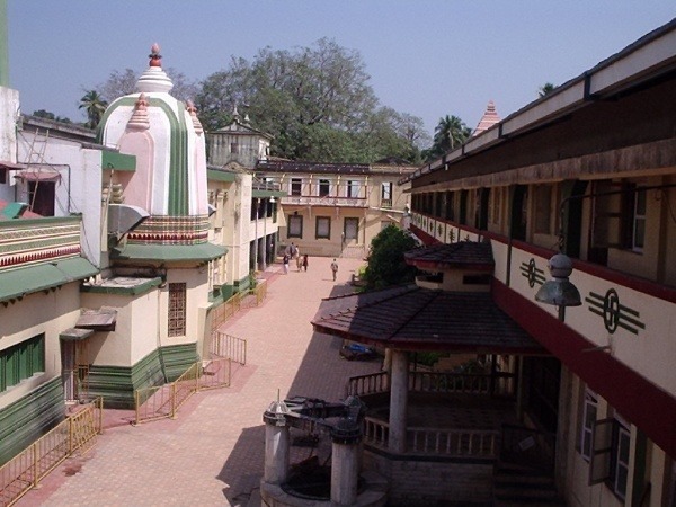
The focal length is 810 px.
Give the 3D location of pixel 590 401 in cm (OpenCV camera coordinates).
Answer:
(339, 198, 1080)

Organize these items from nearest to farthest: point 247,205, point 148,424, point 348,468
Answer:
1. point 348,468
2. point 148,424
3. point 247,205

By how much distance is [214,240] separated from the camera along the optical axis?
31.8 meters

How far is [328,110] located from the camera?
7288 centimetres

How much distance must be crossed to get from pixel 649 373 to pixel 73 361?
13662mm

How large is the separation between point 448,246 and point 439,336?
3.22m

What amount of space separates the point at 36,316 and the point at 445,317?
775 cm

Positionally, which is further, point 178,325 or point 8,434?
point 178,325

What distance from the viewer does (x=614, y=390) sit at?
22.9 feet

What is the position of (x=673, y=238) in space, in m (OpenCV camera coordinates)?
(3.06, -0.14, 7.35)

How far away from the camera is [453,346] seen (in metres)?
11.8

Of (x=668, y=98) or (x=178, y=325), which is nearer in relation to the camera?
(x=668, y=98)

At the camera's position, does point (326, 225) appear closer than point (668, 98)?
No

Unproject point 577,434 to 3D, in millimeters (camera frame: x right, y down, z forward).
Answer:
(3388, 2559, 11406)

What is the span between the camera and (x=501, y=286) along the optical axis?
505 inches

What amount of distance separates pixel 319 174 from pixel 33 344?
41258mm

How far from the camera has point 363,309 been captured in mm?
13758

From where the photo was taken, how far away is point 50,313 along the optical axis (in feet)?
51.8

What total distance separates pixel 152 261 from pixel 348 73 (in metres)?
56.9

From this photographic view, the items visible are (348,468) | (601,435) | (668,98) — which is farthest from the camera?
(348,468)

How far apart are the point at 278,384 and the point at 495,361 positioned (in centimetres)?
635

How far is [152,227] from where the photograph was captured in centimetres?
1973

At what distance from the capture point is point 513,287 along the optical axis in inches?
474
